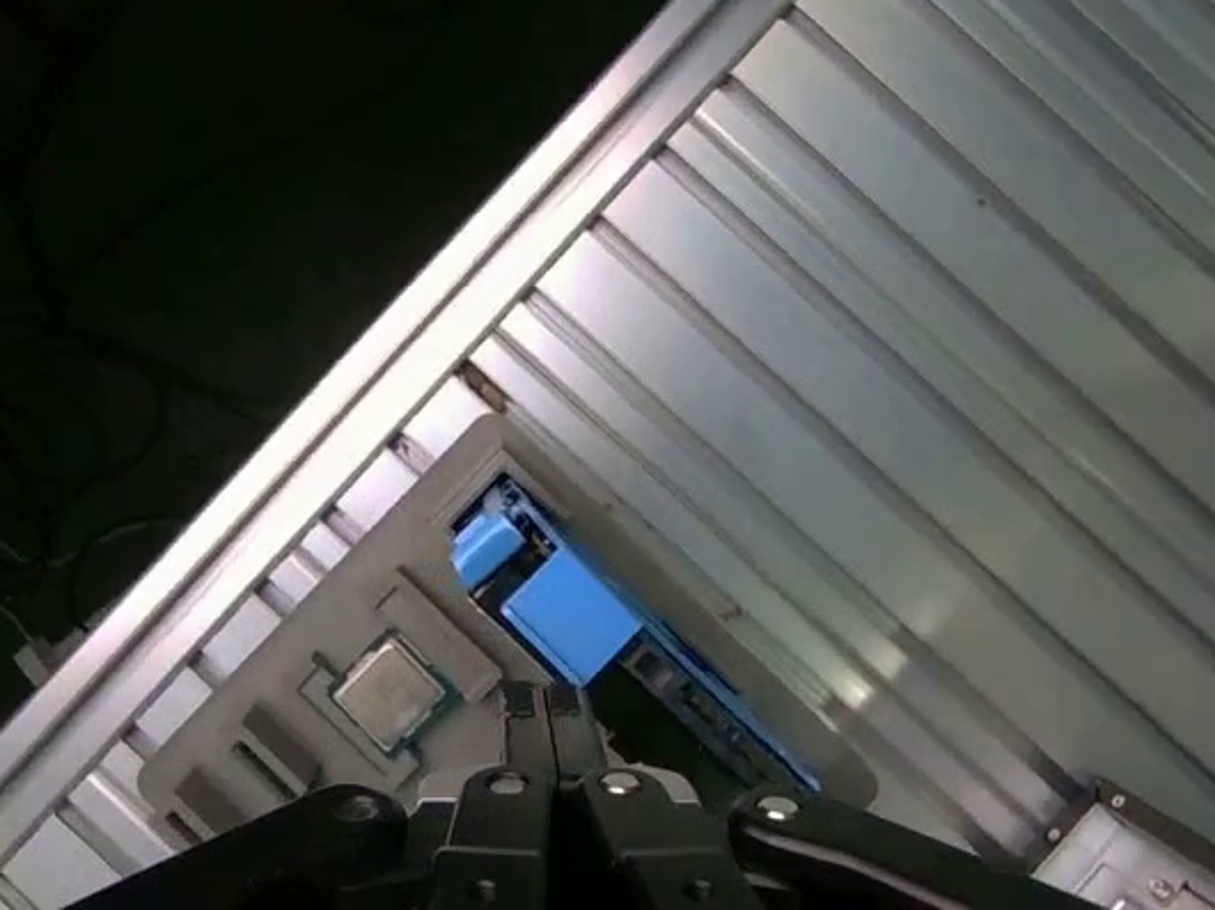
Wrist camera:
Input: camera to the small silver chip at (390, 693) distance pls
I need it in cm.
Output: 34.3 centimeters
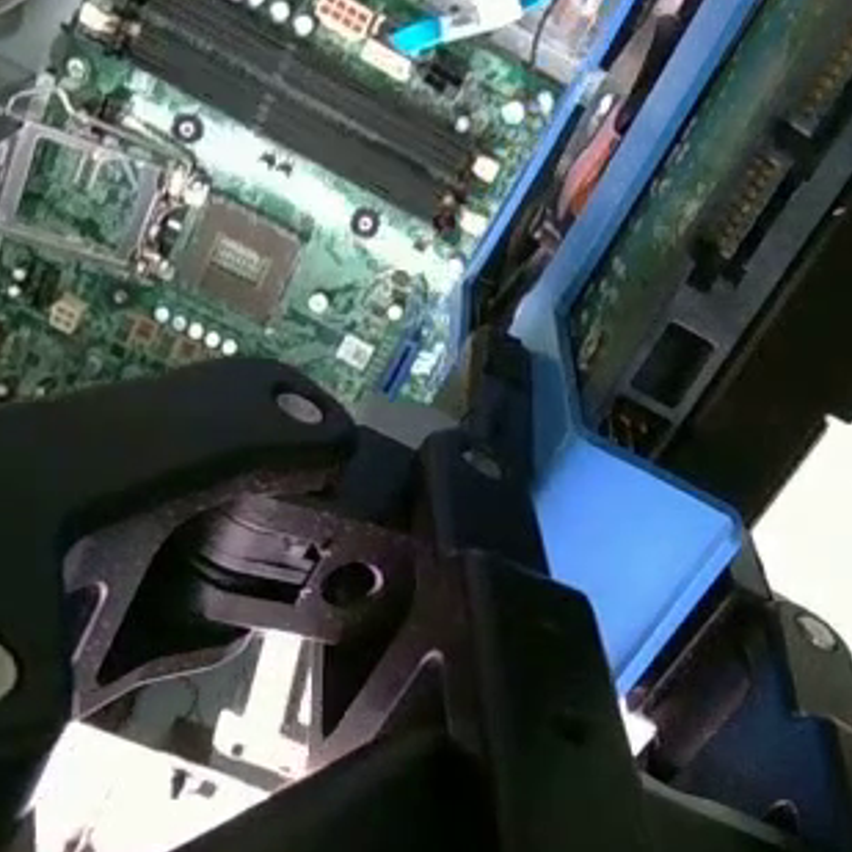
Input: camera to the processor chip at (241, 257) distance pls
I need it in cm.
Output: 43.5 centimeters
